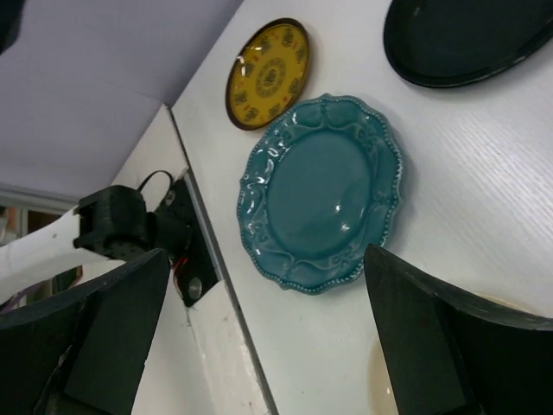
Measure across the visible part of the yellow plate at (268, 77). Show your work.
True size ~ 15.1 cm
Edges: (242, 128), (296, 20)
Size in pixels = sqrt((296 - 242)**2 + (128 - 20)**2) = 121 px
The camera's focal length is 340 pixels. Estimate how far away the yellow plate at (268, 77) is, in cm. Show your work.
Depth = focal length * true size / size in pixels = 340 * 15.1 / 121 = 42.4 cm
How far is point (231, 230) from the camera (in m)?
0.455
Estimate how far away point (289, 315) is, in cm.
36.2
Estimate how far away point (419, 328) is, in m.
0.092
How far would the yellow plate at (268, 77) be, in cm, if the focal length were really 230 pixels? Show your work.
Depth = focal length * true size / size in pixels = 230 * 15.1 / 121 = 28.7 cm
